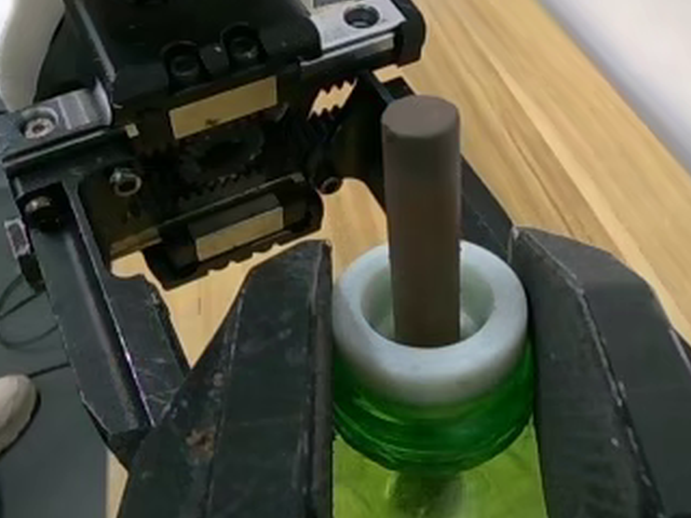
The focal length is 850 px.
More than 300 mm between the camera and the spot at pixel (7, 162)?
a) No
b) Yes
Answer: a)
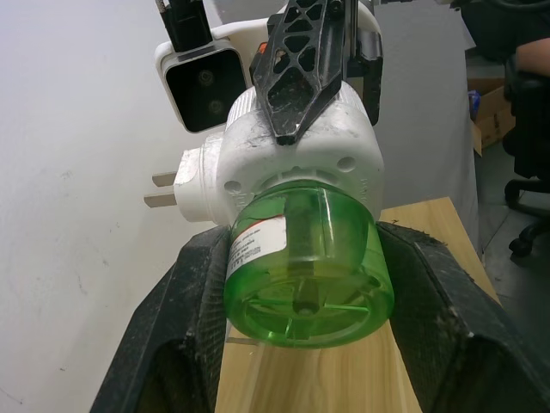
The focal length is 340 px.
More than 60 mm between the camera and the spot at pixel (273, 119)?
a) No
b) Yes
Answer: b)
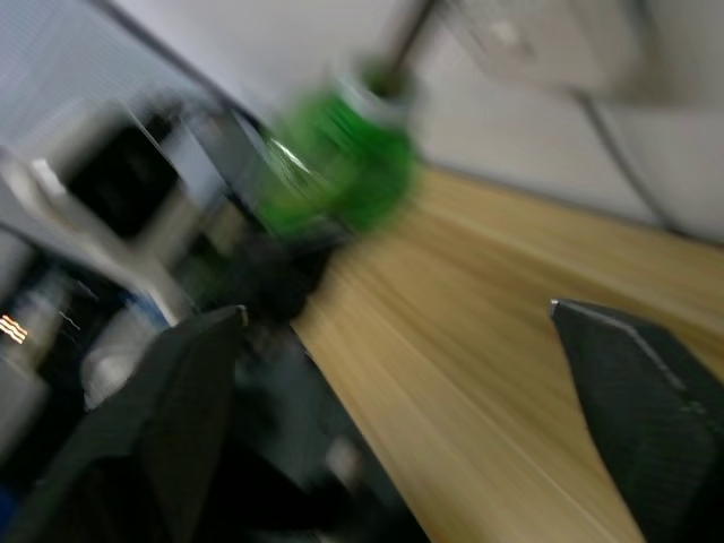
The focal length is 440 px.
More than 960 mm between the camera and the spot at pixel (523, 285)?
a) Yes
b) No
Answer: b)
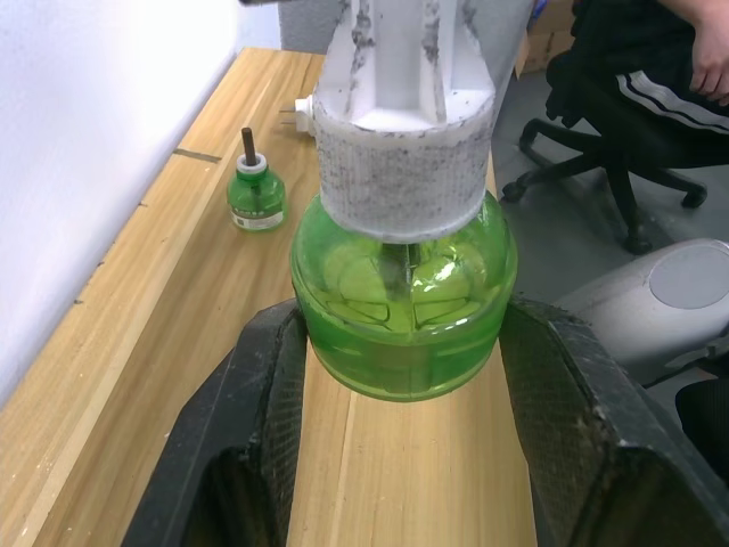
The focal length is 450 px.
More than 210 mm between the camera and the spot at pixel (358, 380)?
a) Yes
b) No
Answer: b)
